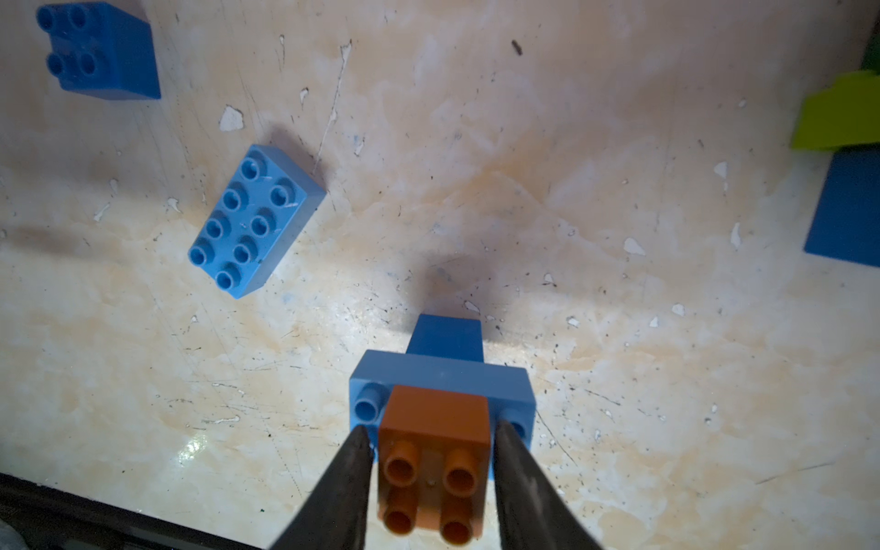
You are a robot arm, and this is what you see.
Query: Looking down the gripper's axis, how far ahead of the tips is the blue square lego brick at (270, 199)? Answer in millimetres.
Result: about 67 millimetres
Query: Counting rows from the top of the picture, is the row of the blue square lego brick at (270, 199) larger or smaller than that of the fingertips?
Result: smaller
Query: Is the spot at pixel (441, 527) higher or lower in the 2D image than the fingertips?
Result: lower
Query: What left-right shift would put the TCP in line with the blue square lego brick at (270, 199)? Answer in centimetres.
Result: 6.9 centimetres to the left
